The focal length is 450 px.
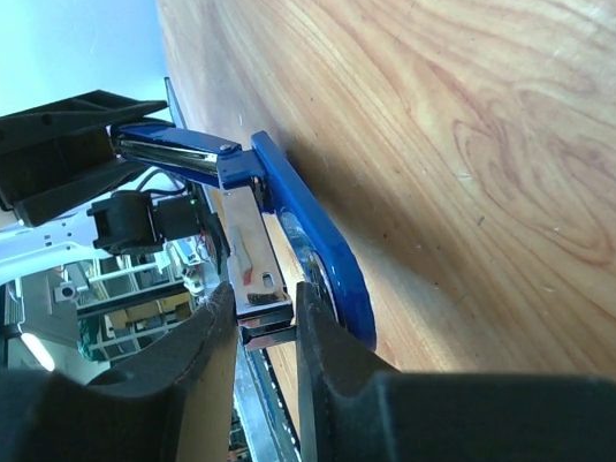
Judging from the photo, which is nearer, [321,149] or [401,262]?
[401,262]

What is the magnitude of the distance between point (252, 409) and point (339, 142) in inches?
23.97

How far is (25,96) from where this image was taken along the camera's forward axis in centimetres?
74.6

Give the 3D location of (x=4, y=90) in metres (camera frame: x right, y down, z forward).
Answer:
(-0.512, -0.237, 0.726)

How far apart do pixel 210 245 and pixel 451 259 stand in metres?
0.555

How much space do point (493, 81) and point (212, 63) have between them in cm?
32.4

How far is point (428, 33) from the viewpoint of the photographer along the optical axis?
11.1 centimetres

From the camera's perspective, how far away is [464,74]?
103mm

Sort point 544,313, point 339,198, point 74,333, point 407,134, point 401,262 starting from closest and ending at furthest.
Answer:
point 544,313, point 407,134, point 401,262, point 339,198, point 74,333

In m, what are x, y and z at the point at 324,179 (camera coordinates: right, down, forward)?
(0.007, -0.023, 0.199)

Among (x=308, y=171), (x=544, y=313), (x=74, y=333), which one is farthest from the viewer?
(x=74, y=333)

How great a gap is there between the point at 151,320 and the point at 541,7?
18.868 ft

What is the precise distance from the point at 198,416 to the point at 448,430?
2.40 inches

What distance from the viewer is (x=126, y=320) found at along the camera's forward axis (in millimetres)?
5229

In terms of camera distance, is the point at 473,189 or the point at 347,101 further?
the point at 347,101

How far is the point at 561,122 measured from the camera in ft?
0.273

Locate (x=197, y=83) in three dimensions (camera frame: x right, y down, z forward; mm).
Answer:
(-119, -159, 478)

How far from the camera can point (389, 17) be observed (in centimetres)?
12.5

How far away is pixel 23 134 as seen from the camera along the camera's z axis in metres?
0.294

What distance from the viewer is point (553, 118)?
8.5 centimetres

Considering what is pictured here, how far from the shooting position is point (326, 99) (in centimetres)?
17.7

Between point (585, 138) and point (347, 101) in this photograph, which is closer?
point (585, 138)
